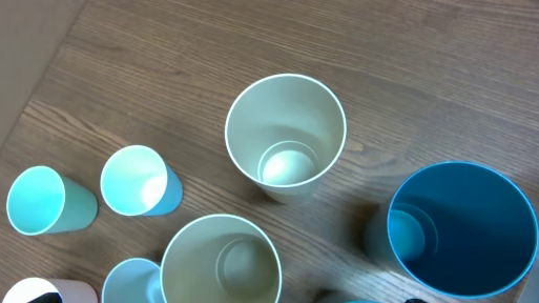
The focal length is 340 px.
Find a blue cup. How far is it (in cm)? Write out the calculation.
Position in the image: (452, 231)
Edges: (393, 196), (532, 262)
Span in the image = √((532 − 393)² + (262 − 196)²) = 154 px
Real span ≈ 12.5 cm
Depth = focal length × real span ÷ span in the image = 340 × 12.5 ÷ 154 = 27.6 cm
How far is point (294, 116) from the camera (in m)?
0.32
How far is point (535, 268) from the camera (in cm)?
34.7
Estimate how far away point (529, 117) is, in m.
0.38
